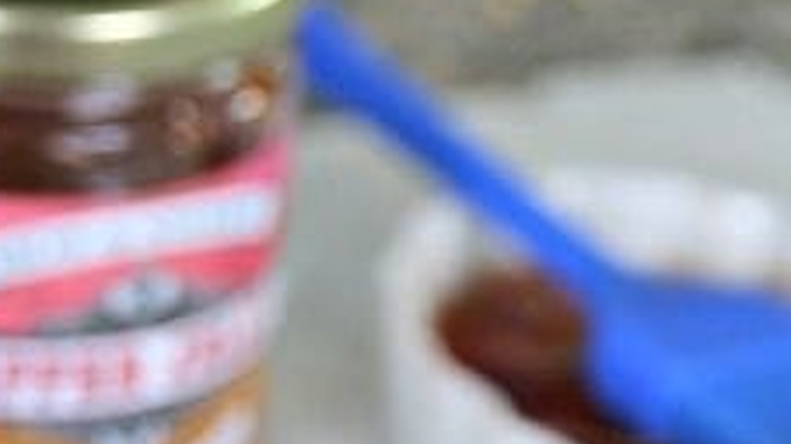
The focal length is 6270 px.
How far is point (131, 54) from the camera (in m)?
0.82
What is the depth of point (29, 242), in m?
0.83
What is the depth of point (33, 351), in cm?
84.1
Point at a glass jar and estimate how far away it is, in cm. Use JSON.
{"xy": [15, 183], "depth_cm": 83.1}
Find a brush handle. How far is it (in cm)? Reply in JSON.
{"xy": [442, 145], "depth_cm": 92.4}
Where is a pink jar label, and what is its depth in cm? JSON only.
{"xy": [5, 351], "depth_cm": 84.1}
